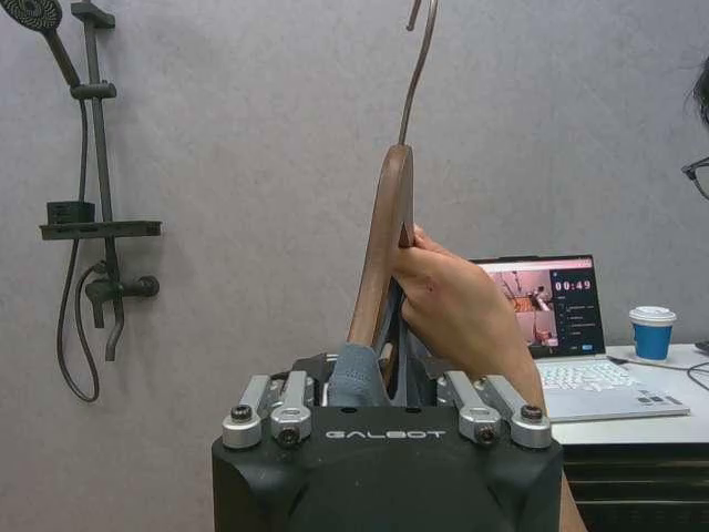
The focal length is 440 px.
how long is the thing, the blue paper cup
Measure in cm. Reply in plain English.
About 12.4 centimetres, I think.
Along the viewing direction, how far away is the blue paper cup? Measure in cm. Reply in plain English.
About 97.6 centimetres.
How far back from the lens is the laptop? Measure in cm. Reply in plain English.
98.2 centimetres or so.
